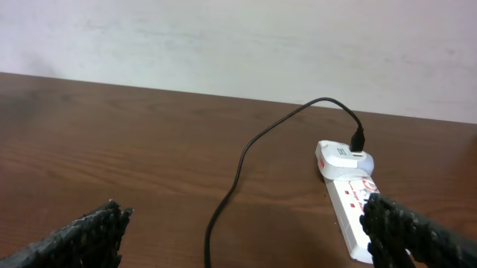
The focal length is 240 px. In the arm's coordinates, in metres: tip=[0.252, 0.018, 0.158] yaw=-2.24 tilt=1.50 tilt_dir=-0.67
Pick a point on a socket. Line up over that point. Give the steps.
Socket: pixel (350, 197)
Going straight down, the gripper lands: below the picture
Error right in the picture ≈ 0.153 m
Error up in the picture ≈ 0.163 m
Picture right, in the arm's axes = (cos(yaw), sin(yaw)) = (cos(-2.24), sin(-2.24)) = (-0.620, -0.784)
Picture up, in the arm's axes = (-sin(yaw), cos(yaw)) = (0.784, -0.620)
Move = error right × picture right + error up × picture up = 0.153 × (-0.620, -0.784) + 0.163 × (0.784, -0.620) = (0.033, -0.221) m
Goal = tip + move = (0.252, 0.018) + (0.033, -0.221) = (0.285, -0.203) m
Distance to move = √(0.033² + (-0.221)²) = 0.223 m
Lined up before the move (within 0.02 m)? 0.223 ≥ 0.02, so no
